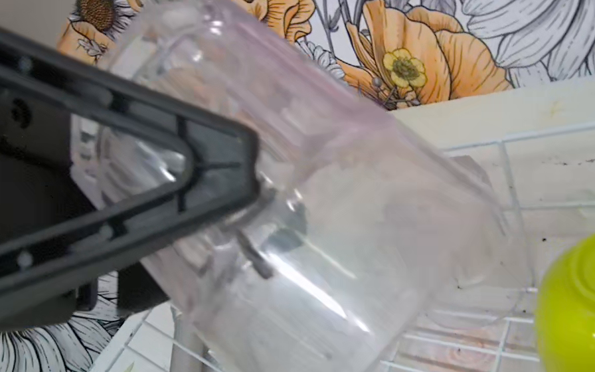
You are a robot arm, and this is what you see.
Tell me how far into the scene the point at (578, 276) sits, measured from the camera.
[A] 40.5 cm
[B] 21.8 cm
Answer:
[B] 21.8 cm
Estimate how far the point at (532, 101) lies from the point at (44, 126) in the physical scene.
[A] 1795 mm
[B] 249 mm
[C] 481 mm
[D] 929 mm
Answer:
[C] 481 mm
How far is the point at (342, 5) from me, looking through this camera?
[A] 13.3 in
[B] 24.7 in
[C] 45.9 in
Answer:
[B] 24.7 in
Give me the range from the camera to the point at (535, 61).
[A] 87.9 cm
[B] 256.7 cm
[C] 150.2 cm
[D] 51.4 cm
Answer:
[D] 51.4 cm
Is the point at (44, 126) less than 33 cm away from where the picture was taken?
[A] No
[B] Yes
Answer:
[B] Yes
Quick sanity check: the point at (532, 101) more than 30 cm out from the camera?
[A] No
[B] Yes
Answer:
[B] Yes
